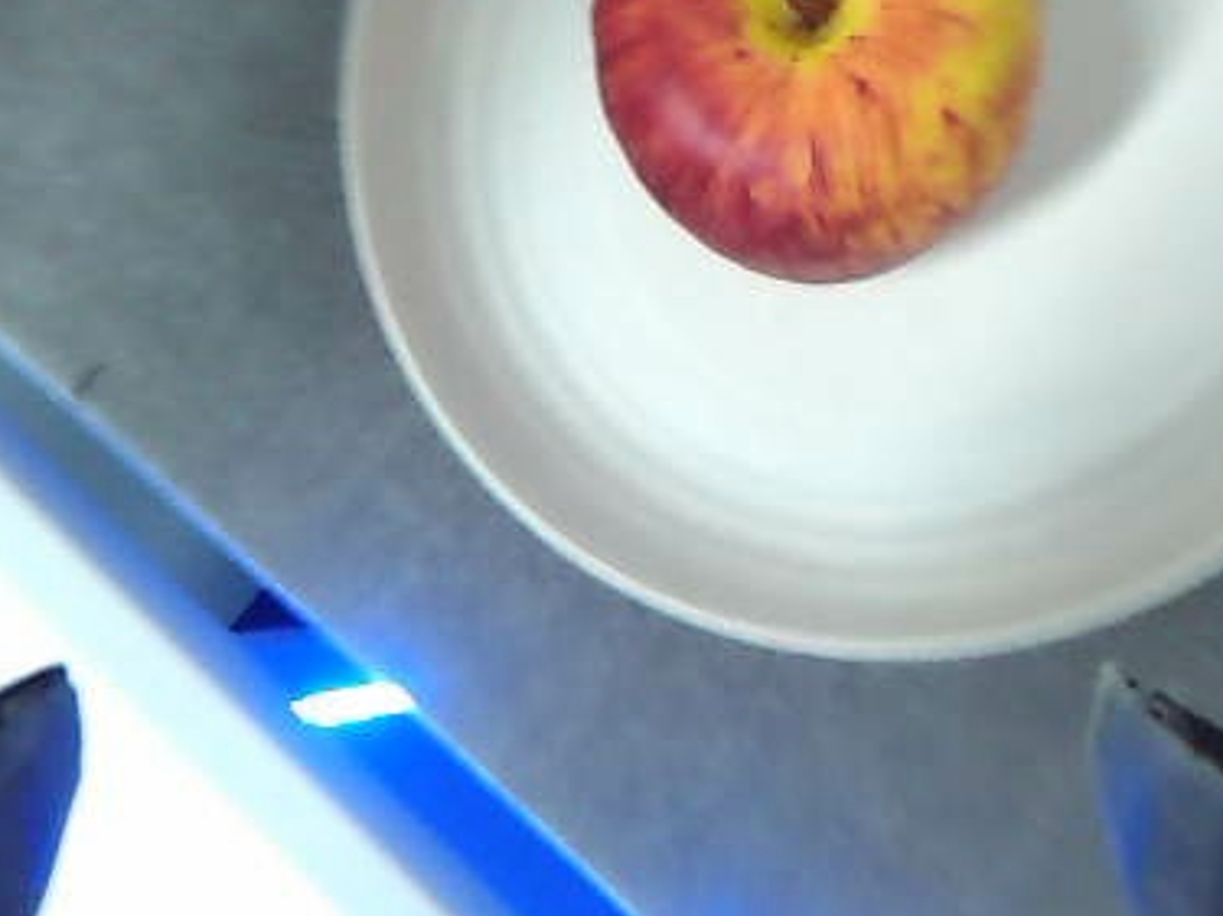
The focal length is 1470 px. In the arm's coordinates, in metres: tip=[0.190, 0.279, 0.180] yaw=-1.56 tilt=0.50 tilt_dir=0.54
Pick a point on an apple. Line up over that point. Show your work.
Apple: at (813, 1)
Where the gripper would land: (835, 633)
Gap right in the picture ~ 0.003 m
Gap up in the picture ~ 0.098 m
Picture right, in the arm's axes = (cos(yaw), sin(yaw)) = (cos(-1.56), sin(-1.56)) = (0.011, -1.000)
Picture up, in the arm's axes = (-sin(yaw), cos(yaw)) = (1.000, 0.011)
Move = gap right * picture right + gap up * picture up = 0.003 * (0.011, -1.000) + 0.098 * (1.000, 0.011) = (0.098, -0.002) m
Target = tip + move = (0.190, 0.279) + (0.098, -0.002) = (0.288, 0.277) m
Length of the move = sqrt(0.098**2 + (-0.002)**2) = 0.098 m
Lined up to begin with (within 0.02 m)? 0.098 >= 0.02, so no
